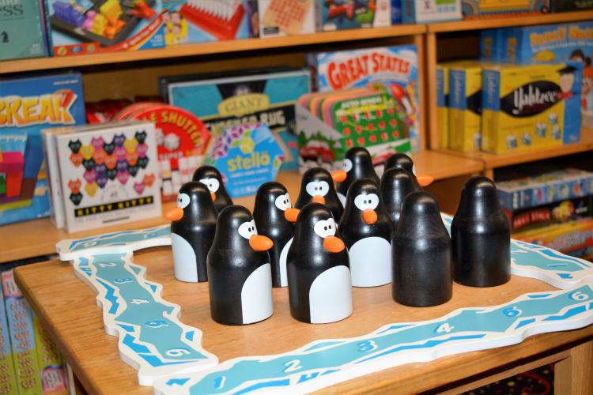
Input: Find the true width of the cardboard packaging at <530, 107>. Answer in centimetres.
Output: Around 19.2 centimetres.
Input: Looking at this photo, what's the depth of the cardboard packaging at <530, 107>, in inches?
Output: Around 85.5 inches.
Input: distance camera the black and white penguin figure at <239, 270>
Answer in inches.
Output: Around 49.5 inches.
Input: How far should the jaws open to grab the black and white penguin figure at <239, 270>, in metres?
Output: Around 0.068 metres.
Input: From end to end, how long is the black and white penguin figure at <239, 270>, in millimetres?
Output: Around 130 millimetres.
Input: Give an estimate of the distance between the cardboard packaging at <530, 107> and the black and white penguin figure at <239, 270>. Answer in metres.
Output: Around 1.072 metres.
